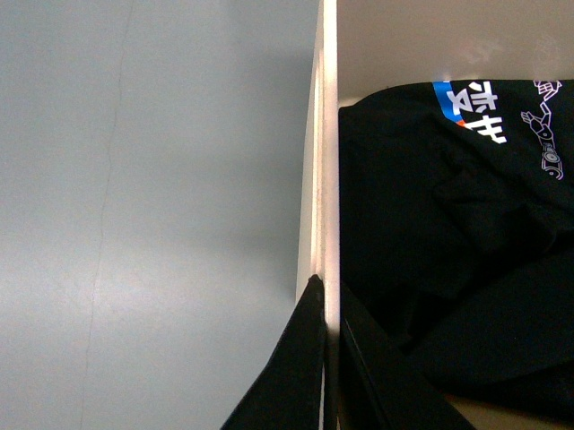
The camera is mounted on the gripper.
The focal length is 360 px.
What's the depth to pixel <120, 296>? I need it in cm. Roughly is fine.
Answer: Its depth is about 38 cm.
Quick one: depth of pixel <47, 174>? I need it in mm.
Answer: About 411 mm.
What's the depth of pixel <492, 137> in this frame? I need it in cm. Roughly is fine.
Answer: That's 28 cm.
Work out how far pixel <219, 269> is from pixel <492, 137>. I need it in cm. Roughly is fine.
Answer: I get 29 cm.
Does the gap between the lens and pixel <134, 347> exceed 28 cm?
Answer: Yes
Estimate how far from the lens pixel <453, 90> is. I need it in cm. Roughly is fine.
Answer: Around 28 cm.
